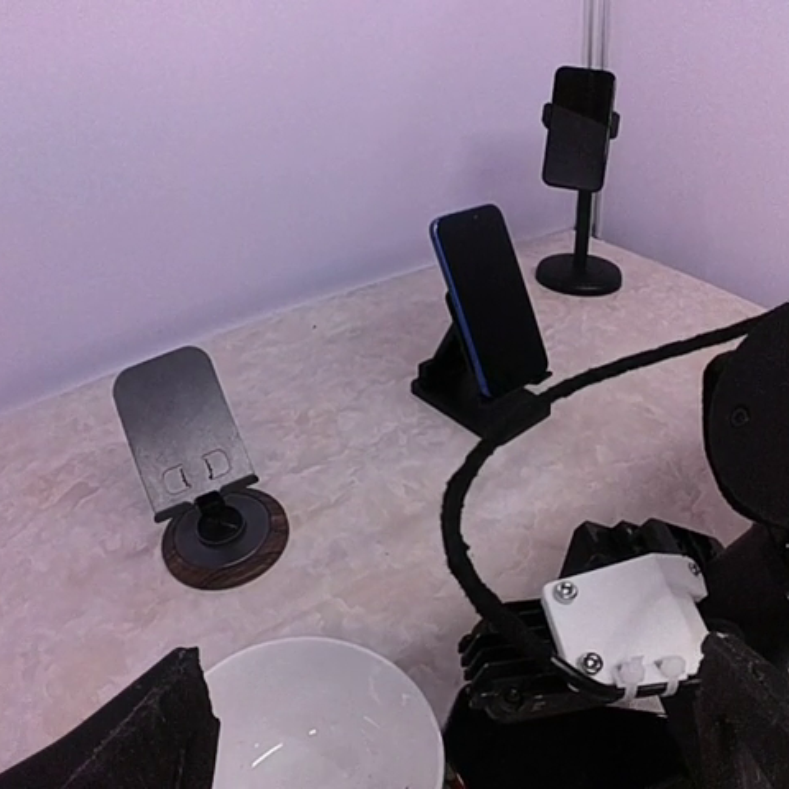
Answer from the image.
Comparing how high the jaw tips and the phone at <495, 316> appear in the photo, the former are lower.
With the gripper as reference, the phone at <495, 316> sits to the right.
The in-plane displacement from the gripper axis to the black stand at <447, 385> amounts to 0.001 m right and 0.133 m down.
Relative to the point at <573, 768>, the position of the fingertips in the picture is higher.
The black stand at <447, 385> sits 0.431 m from the gripper's fingertips.
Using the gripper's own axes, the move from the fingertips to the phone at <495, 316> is 0.038 m right, 0.053 m down and 0.363 m forward.
